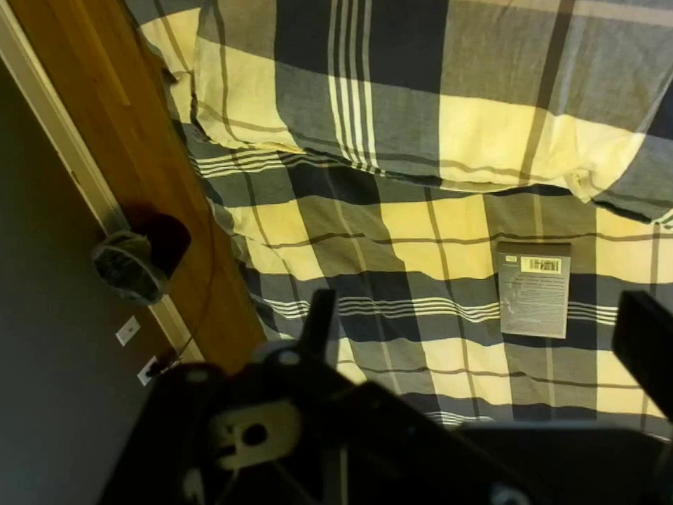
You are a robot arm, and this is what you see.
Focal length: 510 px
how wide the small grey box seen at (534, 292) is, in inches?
4.2 in.
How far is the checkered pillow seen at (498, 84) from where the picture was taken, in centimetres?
37.9 cm.
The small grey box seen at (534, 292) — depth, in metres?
0.809 m.
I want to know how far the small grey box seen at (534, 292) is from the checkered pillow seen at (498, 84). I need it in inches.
19.5 in.
